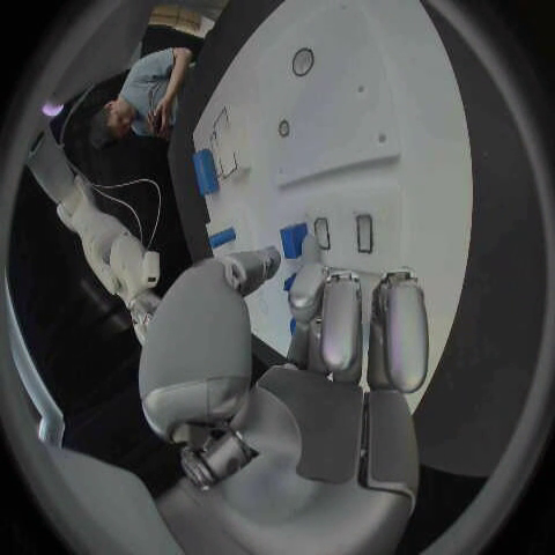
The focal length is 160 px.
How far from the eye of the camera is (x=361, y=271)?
4.57 inches

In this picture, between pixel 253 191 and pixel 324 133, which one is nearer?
pixel 324 133

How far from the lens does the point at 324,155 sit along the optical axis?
0.338 ft

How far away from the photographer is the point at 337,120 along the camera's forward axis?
8.6 cm

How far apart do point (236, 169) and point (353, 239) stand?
144 mm

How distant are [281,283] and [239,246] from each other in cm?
8.4

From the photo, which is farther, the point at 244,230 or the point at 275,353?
the point at 275,353

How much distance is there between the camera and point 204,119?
0.205 m

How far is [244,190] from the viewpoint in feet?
0.632

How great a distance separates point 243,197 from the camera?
0.651 feet

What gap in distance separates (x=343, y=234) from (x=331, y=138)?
60 mm

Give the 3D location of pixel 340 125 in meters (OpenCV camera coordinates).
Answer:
(0.044, -0.087, 0.086)

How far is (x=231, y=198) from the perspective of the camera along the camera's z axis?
0.716 ft

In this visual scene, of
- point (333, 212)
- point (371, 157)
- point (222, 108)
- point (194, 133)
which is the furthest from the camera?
point (194, 133)

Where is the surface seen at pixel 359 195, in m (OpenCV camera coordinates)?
(0.058, -0.048, 0.099)

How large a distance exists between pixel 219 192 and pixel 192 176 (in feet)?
0.539

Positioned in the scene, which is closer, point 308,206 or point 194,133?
point 308,206

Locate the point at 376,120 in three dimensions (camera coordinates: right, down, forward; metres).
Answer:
(0.063, -0.081, 0.069)

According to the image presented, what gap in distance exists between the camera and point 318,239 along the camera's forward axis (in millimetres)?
135

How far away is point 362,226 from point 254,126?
0.139 m

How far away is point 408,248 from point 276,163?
12.8cm

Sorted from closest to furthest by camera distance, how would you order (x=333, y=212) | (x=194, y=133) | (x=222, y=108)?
(x=333, y=212), (x=222, y=108), (x=194, y=133)

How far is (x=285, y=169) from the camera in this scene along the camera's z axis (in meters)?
0.132
